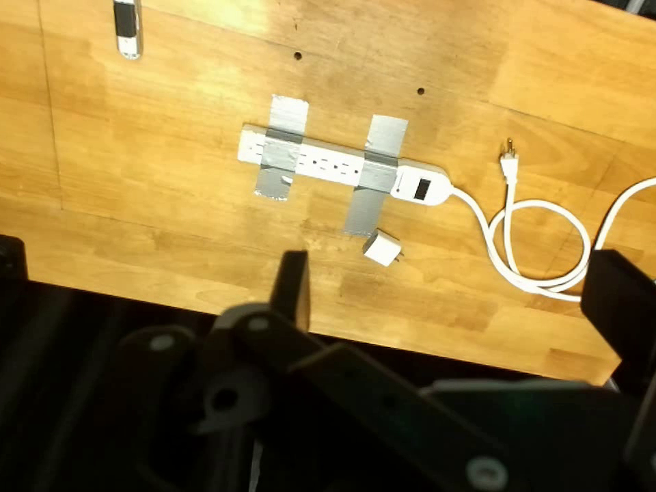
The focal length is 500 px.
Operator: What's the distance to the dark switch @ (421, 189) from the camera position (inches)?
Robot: 27.3 in.
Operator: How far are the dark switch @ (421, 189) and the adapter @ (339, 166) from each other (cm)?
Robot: 11.9 cm.
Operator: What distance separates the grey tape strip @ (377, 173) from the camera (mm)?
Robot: 691 mm.
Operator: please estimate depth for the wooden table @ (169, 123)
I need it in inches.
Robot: 27.5 in.
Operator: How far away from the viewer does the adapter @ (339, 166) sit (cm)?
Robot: 69.2 cm.
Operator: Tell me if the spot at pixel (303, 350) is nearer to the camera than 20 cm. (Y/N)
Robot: Y.
